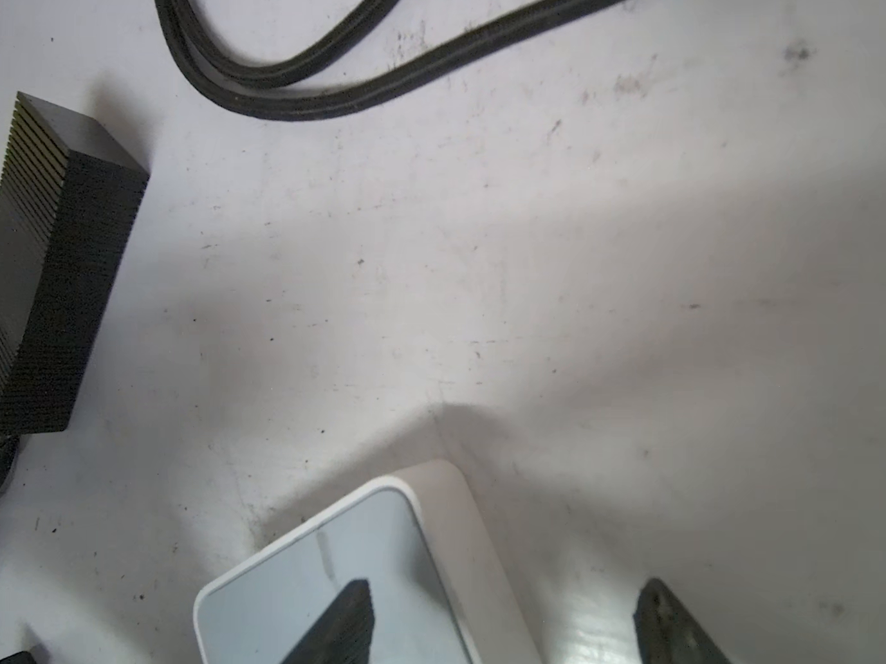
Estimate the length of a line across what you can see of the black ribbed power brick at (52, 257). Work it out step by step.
Physical span ≈ 14.9 cm
Endpoints: (8, 434), (88, 117)
Span in the image = √((88 - 8)² + (434 - 117)²) = 327 px
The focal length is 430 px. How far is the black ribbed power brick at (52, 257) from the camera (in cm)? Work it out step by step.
Depth = focal length × physical span / span in the image = 430 × 14.9 / 327 = 19.6 cm
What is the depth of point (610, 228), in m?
0.107
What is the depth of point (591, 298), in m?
0.109
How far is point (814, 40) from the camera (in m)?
0.090
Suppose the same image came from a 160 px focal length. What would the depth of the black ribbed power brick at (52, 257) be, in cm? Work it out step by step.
Depth = focal length × physical span / span in the image = 160 × 14.9 / 327 = 7.3 cm
